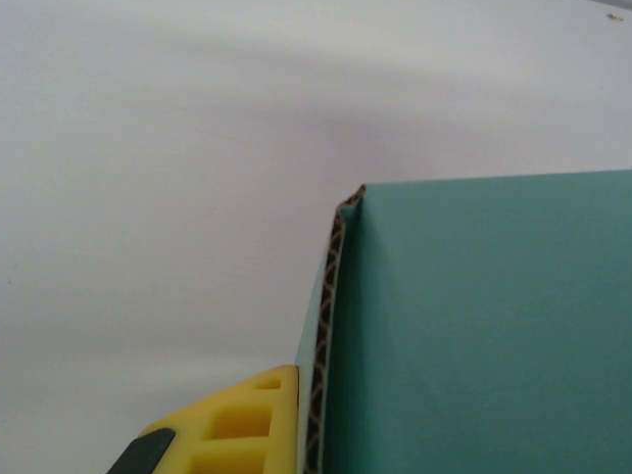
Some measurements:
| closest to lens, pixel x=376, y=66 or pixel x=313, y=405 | pixel x=313, y=405 |
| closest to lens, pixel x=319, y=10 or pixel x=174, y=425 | pixel x=174, y=425 |
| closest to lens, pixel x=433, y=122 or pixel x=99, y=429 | pixel x=99, y=429 |
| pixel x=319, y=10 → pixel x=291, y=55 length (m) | 0.051 |
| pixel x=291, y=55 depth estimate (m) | 0.270 |
